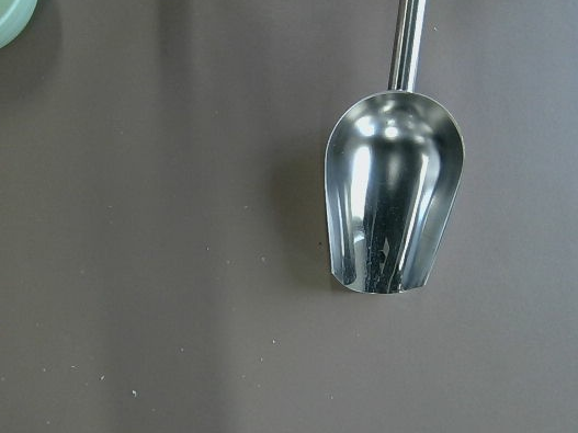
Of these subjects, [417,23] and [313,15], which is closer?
[417,23]

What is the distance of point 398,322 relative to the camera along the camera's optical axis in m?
0.386

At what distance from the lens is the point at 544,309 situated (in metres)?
0.387

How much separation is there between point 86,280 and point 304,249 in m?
0.170

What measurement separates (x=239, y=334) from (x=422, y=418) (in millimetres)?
152

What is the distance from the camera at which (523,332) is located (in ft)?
1.266

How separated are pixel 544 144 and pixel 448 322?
0.157 metres

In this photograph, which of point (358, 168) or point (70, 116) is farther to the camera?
point (70, 116)

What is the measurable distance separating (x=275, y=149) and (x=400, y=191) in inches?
3.97

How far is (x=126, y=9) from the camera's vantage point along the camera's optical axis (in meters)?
0.402

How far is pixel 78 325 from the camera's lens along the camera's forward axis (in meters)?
0.386

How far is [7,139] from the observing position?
39.5 cm

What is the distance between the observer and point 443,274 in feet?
1.275

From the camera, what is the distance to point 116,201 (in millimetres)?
392

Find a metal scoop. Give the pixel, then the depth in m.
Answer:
[392, 195], 0.369 m

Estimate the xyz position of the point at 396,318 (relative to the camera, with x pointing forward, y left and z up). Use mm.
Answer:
(386, -82, -78)

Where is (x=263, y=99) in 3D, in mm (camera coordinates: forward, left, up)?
(398, 20, 91)
